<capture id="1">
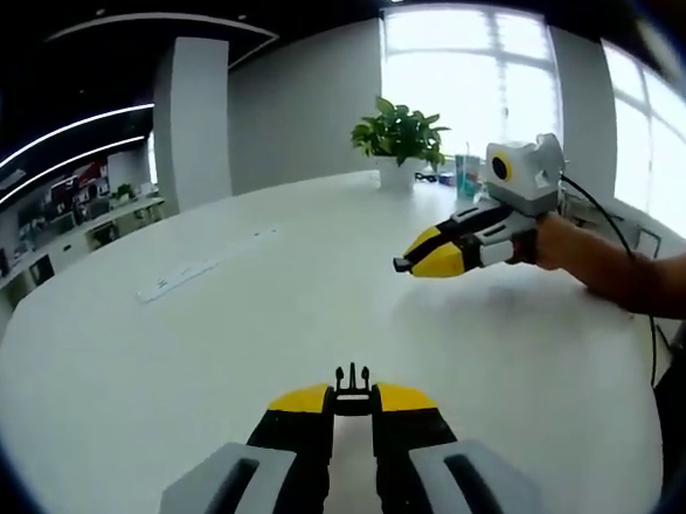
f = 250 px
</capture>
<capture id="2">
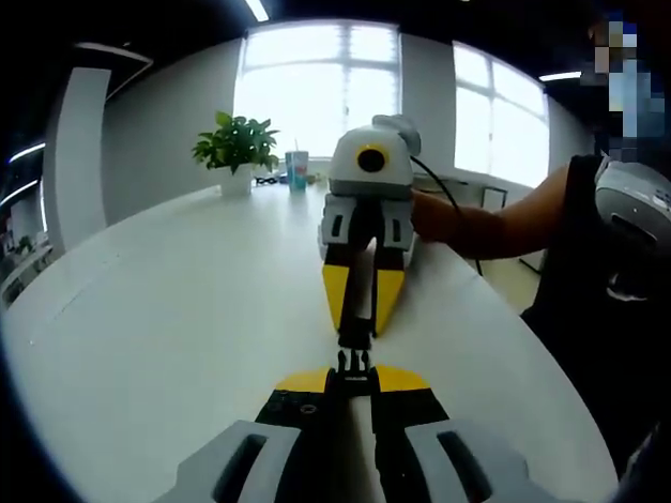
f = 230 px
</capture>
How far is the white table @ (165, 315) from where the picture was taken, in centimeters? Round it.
16 cm.
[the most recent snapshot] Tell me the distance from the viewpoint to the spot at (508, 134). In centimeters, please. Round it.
189 cm.
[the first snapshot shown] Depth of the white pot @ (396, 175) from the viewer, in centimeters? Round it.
85 cm.
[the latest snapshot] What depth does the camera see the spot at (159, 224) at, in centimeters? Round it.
49 cm.
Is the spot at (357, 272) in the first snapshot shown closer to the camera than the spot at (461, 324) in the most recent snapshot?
No.
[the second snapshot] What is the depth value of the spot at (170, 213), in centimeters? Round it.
61 cm.
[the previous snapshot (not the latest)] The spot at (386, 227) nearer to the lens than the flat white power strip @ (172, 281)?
No.
